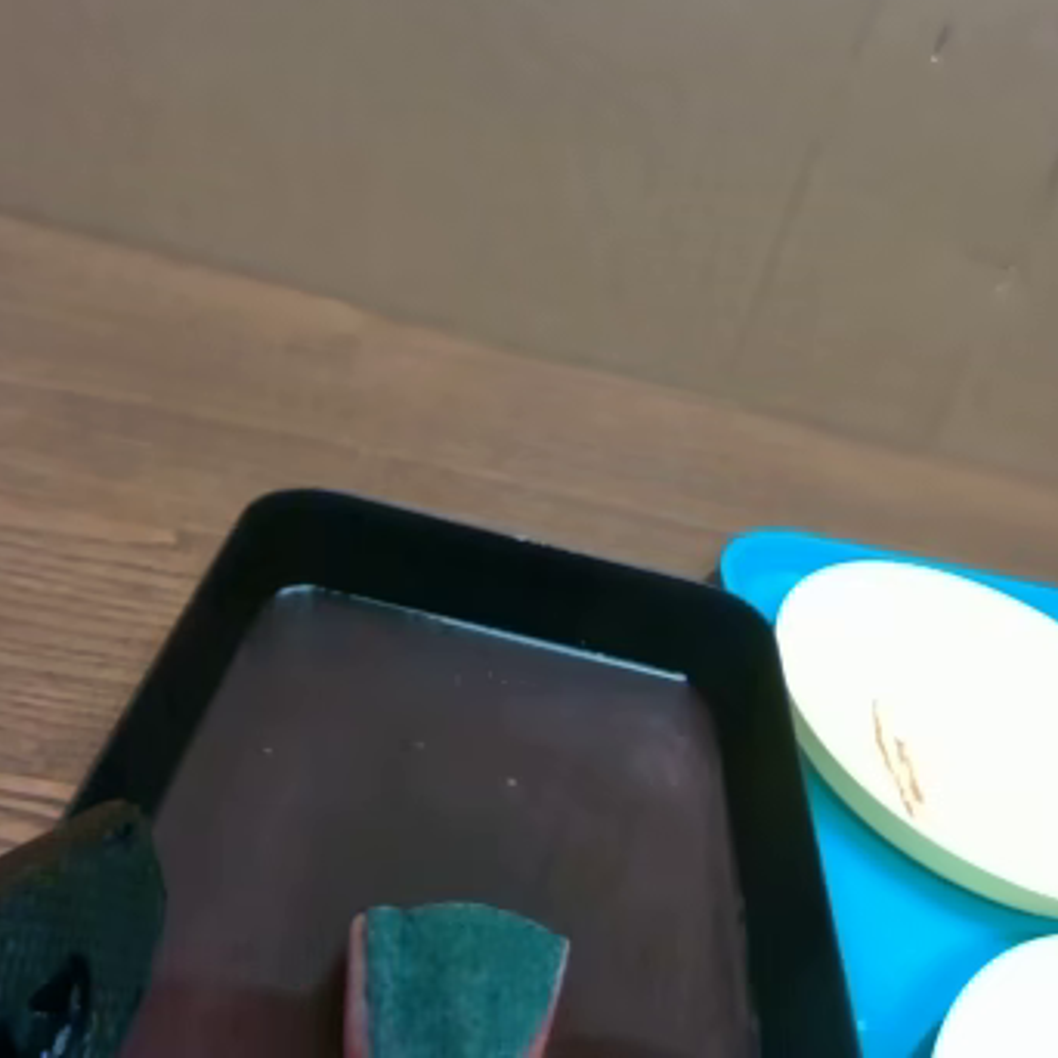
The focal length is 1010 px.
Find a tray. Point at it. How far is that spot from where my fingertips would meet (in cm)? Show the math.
Where the fingertips would meet: at (639, 858), depth ≈ 9.5 cm
Tray: at (456, 713), depth ≈ 33.3 cm
Forward = object depth - fingertip depth = 33.3 - 9.5 = 23.8 cm
Right of the fingertips ≈ -6.3 cm
Down from the fingertips ≈ 3.6 cm
Distance = √(forward² + right² + down²) = √(23.8² + (-6.3)² + 3.6²) = 24.9 cm
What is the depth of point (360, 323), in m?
0.573
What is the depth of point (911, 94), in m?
0.563
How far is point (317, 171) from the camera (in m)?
0.558
